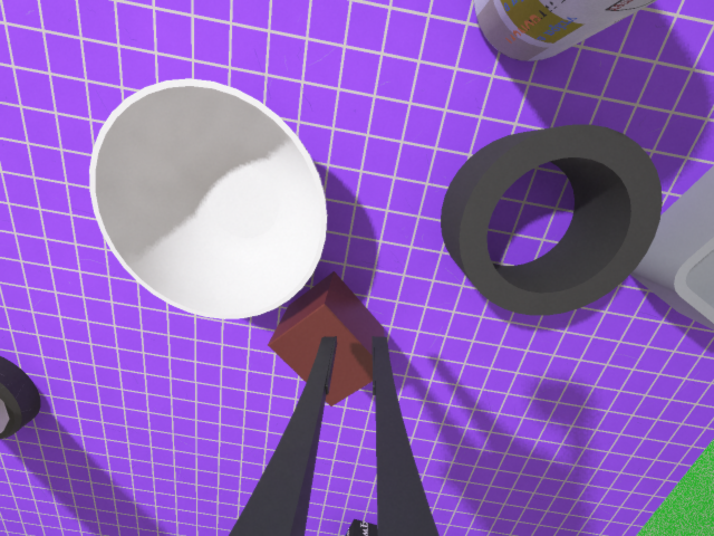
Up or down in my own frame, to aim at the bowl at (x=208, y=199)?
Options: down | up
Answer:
up
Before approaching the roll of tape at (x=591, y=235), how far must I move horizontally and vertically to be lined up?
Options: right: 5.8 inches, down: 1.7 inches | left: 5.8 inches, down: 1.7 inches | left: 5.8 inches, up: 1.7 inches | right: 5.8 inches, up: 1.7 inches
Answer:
right: 5.8 inches, up: 1.7 inches
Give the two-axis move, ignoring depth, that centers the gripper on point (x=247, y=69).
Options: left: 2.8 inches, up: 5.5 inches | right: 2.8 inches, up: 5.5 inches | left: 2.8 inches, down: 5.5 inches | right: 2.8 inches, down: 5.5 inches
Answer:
left: 2.8 inches, up: 5.5 inches
